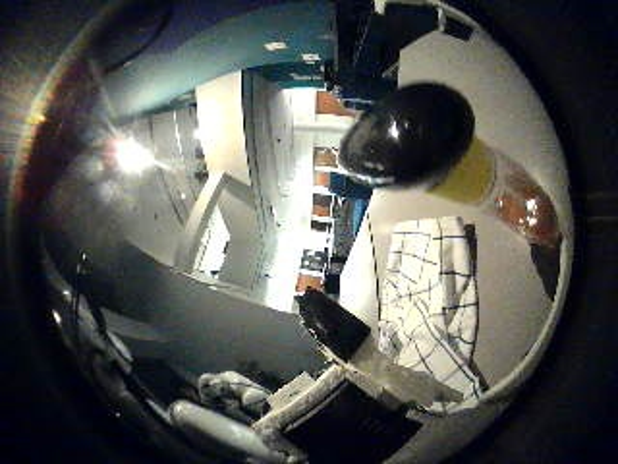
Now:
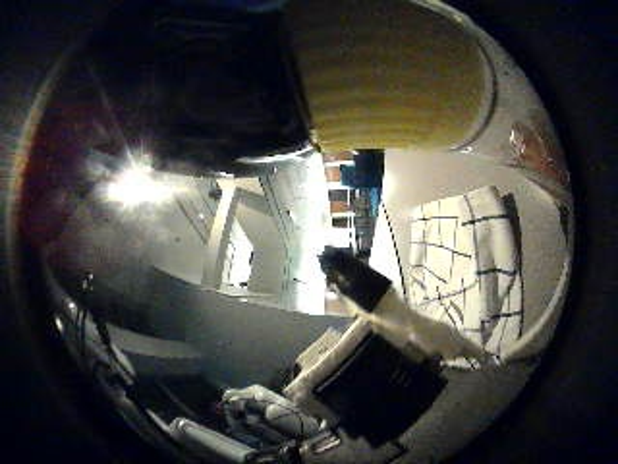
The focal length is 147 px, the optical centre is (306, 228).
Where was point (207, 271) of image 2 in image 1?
[181, 254]
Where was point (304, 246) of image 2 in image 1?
[281, 244]
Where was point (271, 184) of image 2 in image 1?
[259, 177]
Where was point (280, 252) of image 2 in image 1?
[257, 246]
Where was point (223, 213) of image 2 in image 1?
[205, 197]
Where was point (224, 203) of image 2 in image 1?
[209, 188]
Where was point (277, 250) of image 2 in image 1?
[253, 243]
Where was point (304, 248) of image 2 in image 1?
[280, 246]
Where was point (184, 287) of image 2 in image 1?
[156, 267]
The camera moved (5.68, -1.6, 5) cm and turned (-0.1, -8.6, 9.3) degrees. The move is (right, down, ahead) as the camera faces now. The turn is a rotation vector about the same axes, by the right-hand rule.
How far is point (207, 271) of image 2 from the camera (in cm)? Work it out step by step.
Same point in image 1: (181, 254)
Lens distortion: too large to triangulate
Depth ~ 295.8 cm
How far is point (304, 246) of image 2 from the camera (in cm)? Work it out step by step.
Same point in image 1: (281, 244)
Lens distortion: small
Without the rotation = (281, 244) rotated by (0.1, 8.6, -9.3) degrees = (306, 246)
Shift in x = 306 - 304 = 2 px, too small to triangulate
Depth ~ 589.3 cm
